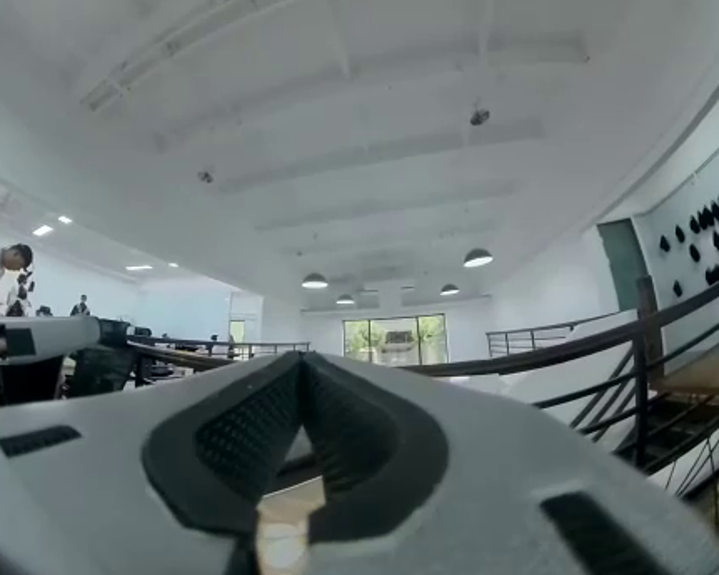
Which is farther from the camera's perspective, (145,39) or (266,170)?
(266,170)

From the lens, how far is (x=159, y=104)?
178.1cm

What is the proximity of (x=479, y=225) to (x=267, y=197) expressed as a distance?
476.4 cm

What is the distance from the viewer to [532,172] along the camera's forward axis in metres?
3.998

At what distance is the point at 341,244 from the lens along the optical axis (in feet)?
19.739

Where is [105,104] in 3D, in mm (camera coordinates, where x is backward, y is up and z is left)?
(-1367, 1903, 2714)

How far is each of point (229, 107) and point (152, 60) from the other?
41.33 inches

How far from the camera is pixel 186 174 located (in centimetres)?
313.2

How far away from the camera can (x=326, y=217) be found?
483.7cm

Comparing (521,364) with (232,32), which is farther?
(232,32)

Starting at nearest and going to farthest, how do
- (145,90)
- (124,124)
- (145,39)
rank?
(145,39), (145,90), (124,124)

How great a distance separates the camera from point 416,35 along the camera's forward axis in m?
1.686

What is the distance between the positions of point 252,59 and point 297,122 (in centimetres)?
103.0

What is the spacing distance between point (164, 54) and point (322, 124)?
2.007 meters

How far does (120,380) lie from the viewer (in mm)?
1167

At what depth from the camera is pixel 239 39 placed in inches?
54.76

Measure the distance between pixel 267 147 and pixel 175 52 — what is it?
181.2 cm

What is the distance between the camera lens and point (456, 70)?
2.014 metres

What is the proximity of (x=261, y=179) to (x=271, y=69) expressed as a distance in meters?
1.957

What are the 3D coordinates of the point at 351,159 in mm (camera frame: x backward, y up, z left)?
(-3404, 1873, 67)

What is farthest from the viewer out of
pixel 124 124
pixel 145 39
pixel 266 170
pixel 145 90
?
pixel 266 170

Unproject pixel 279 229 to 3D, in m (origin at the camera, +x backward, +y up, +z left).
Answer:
(-5.071, 1.223, 1.693)

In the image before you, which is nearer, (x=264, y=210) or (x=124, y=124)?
(x=124, y=124)
